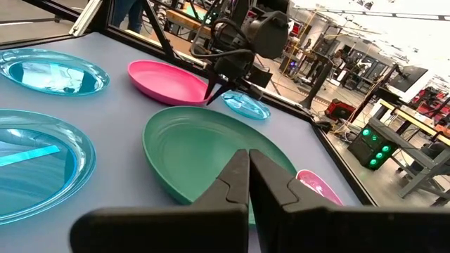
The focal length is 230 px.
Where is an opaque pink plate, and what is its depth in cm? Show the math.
Position in the image: (306, 176)
Endpoints: (298, 171), (339, 199)
Apparent size = sqrt((339 - 298)^2 + (199 - 171)^2) = 50 px
Actual size ≈ 7.9 cm
Distance from the camera = focal length * actual size / apparent size = 230 * 7.9 / 50 = 36.3 cm
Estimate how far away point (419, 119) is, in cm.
267.4
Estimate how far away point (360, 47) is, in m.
3.994
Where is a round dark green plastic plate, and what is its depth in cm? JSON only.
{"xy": [194, 137], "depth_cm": 39.7}
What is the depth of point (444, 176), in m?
2.846
